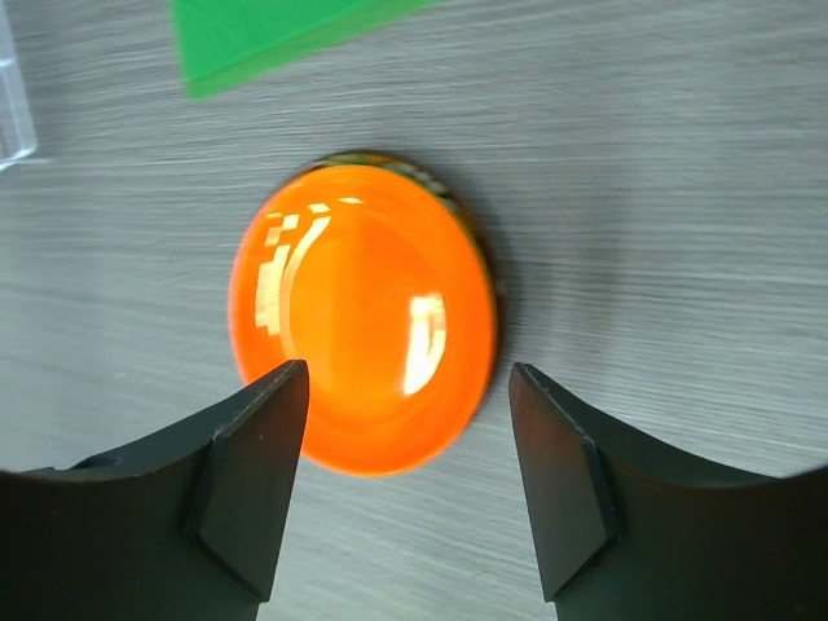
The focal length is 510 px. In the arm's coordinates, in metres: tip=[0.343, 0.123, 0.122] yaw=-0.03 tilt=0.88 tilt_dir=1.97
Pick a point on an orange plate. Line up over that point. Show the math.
Orange plate: pixel (360, 278)
Spot straight below the gripper: (487, 338)
Gap right in the picture ≈ -0.074 m
Gap up in the picture ≈ 0.024 m
Picture right, in the arm's axes = (cos(yaw), sin(yaw)) = (cos(-0.03), sin(-0.03)) = (1.000, -0.030)
Picture up, in the arm's axes = (-sin(yaw), cos(yaw)) = (0.030, 1.000)
Move = gap right · picture right + gap up · picture up = -0.074 · (1.000, -0.030) + 0.024 · (0.030, 1.000) = (-0.073, 0.026) m
New position = tip + move = (0.343, 0.123) + (-0.073, 0.026) = (0.270, 0.149) m
Length of the move = √((-0.073)² + 0.026²) = 0.077 m
Already lined up (within 0.02 m)? 0.077 ≥ 0.02, so no
